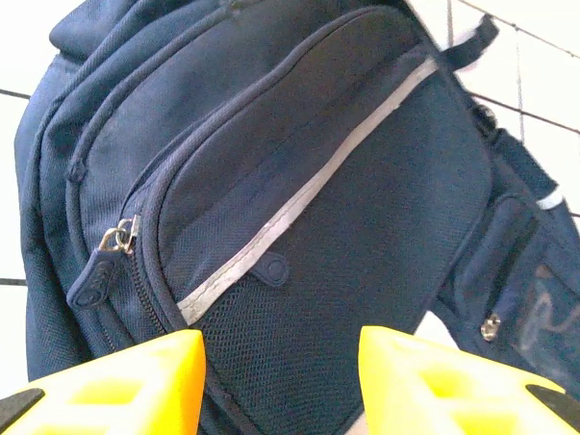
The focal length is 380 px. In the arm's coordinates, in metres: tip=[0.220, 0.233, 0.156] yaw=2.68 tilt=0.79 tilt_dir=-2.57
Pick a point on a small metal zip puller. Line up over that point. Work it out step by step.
Small metal zip puller: at (89, 291)
Going straight down, the gripper lands at: (211, 326)
Gap right in the image: about -0.042 m
Gap up in the image: about 0.014 m
Image right, in the arm's axes = (cos(yaw), sin(yaw)) = (cos(2.68), sin(2.68)) = (-0.895, 0.445)
Image up, in the arm's axes = (-sin(yaw), cos(yaw)) = (-0.445, -0.895)
Move = gap right * image right + gap up * image up = -0.042 * (-0.895, 0.445) + 0.014 * (-0.445, -0.895) = (0.031, -0.031) m
New position = tip + move = (0.220, 0.233) + (0.031, -0.031) = (0.251, 0.202) m
Length of the move = sqrt(0.031^2 + (-0.031)^2) = 0.044 m
Lined up before the move (within 0.02 m)? 0.044 >= 0.02, so no
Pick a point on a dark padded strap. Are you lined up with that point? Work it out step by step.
Dark padded strap: at (463, 54)
Going straight down, the gripper lands at: (211, 326)
Gap right in the image: about 0.258 m
Gap up in the image: about 0.219 m
Image right, in the arm's axes = (cos(yaw), sin(yaw)) = (cos(2.68), sin(2.68)) = (-0.895, 0.445)
Image up, in the arm's axes = (-sin(yaw), cos(yaw)) = (-0.445, -0.895)
Move = gap right * image right + gap up * image up = 0.258 * (-0.895, 0.445) + 0.219 * (-0.445, -0.895) = (-0.328, -0.081) m
New position = tip + move = (0.220, 0.233) + (-0.328, -0.081) = (-0.108, 0.152) m
Length of the move = sqrt((-0.328)^2 + (-0.081)^2) = 0.338 m
Lined up (within 0.02 m)? 0.338 >= 0.02, so no
